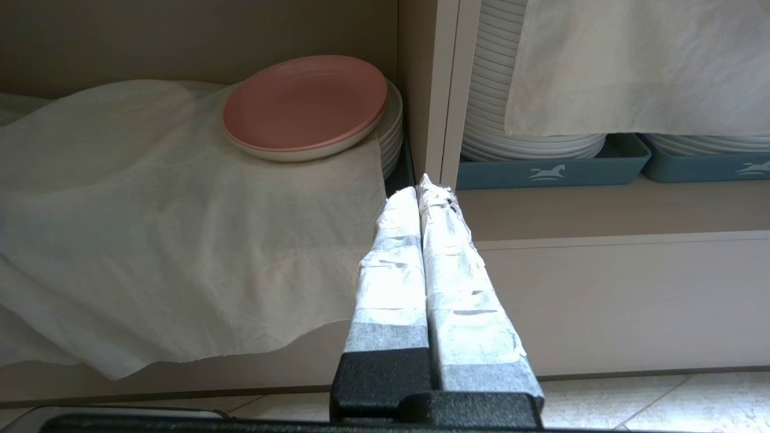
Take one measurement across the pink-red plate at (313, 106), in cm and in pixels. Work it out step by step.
Physical span ~ 18.0 cm
Endpoints: (224, 125), (386, 91)
Span in the image = sqrt((386 - 224)**2 + (125 - 91)**2) = 166 px
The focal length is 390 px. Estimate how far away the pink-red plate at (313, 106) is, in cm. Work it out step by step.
Distance from the camera = focal length * physical span / span in the image = 390 * 18.0 / 166 = 42.3 cm
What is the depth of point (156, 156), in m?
0.413
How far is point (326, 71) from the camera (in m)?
0.497
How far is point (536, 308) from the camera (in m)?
0.491
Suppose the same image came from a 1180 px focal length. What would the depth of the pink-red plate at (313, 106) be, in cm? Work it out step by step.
Distance from the camera = focal length * physical span / span in the image = 1180 * 18.0 / 166 = 128.0 cm
